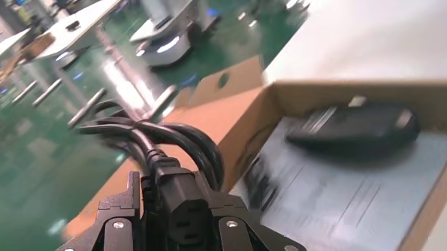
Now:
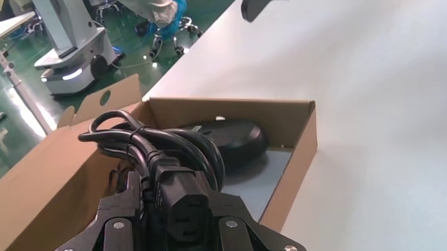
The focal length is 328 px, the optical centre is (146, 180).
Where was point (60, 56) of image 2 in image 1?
[156, 27]
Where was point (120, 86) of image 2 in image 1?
[240, 68]
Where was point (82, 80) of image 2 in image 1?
[178, 50]
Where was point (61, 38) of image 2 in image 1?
[156, 7]
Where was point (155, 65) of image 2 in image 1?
[252, 24]
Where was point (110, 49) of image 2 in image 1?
[205, 14]
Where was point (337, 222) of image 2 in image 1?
out of view
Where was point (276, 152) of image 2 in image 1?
[429, 137]
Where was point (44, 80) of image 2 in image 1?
[141, 52]
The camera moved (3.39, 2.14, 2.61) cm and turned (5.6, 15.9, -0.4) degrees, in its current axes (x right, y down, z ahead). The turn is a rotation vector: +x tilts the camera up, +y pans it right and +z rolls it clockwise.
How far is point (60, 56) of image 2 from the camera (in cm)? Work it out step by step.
Same point in image 1: (156, 27)
Lens distortion: small
Corrected for the turn = (156, 27) rotated by (-5.6, -15.9, 0.4) degrees = (66, 60)
Disparity in x = 66 − 60 = 6 px, too small to triangulate
Depth ≈ 227.1 cm
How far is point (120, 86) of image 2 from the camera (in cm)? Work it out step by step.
Same point in image 1: (240, 68)
Lens distortion: small
Corrected for the turn = (240, 68) rotated by (-5.6, -15.9, 0.4) degrees = (146, 107)
Disparity in x = 146 − 120 = 26 px
Pixels from centre = 146 − 146 = 0 px
Depth = (focal length × move right − pixels from centre × move ahead) ÷ disparity = (328 × 3.39 − 0 × 2.61) ÷ 26 = (1111.92 − 0) ÷ 26 = 1111.92 ÷ 26 = 42.8 cm
